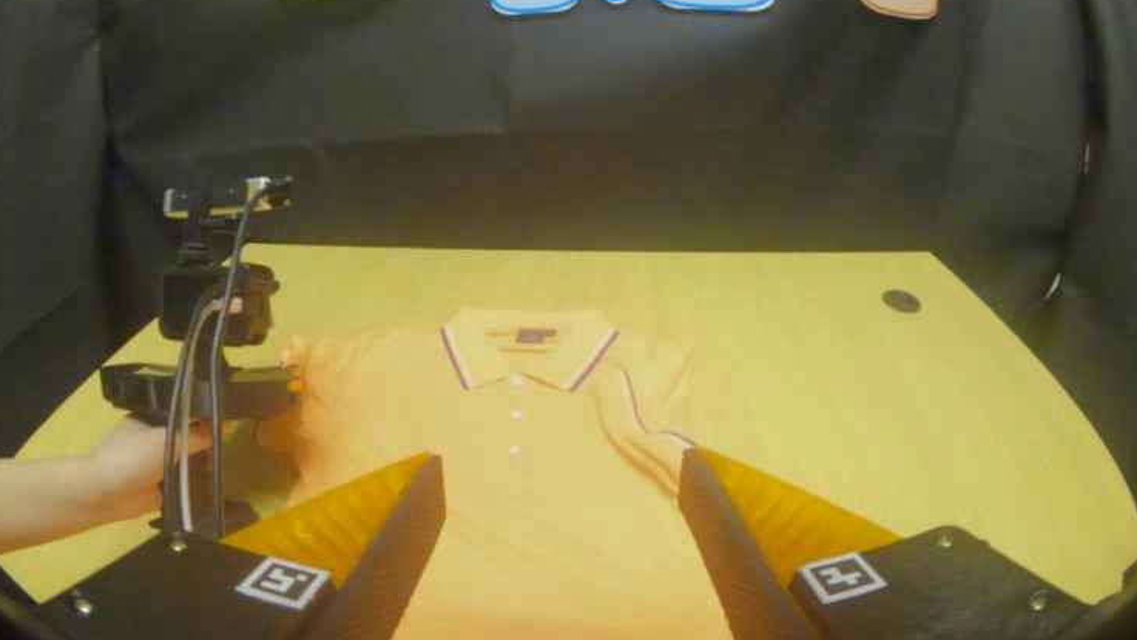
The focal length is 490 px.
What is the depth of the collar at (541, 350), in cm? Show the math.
Real size ≈ 15.0 cm
Edges: (446, 349), (605, 351)
Size in the image = √((605 − 446)² + (351 − 349)²) = 159 px
Depth = focal length × real size / size in the image = 490 × 15.0 / 159 = 46.2 cm
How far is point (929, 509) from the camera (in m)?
0.244
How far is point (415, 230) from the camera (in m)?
0.684
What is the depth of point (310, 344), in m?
0.464
